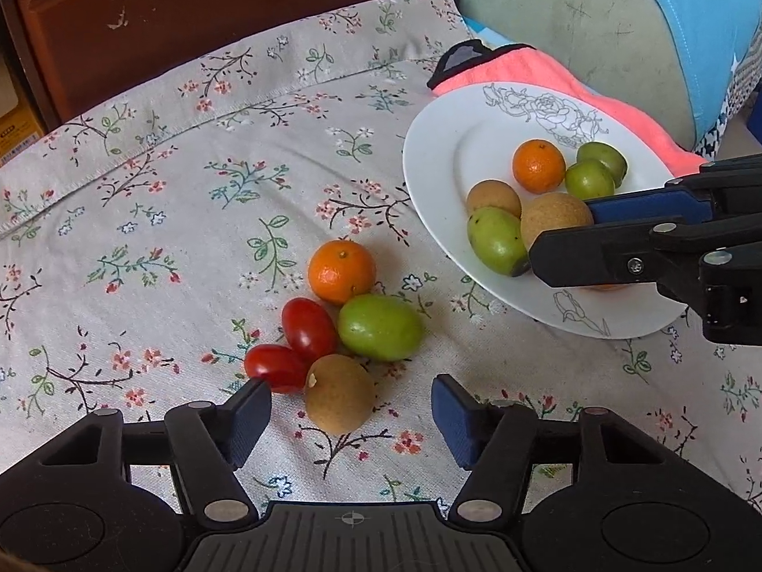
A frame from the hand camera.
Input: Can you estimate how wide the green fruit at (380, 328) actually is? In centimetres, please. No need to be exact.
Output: That'd be about 4 cm.
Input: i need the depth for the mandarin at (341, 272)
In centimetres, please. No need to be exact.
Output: Depth: 19 cm.
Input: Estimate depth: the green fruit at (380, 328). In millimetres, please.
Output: 172 mm or so.
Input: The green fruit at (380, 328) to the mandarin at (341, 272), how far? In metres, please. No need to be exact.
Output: I'd say 0.03 m.
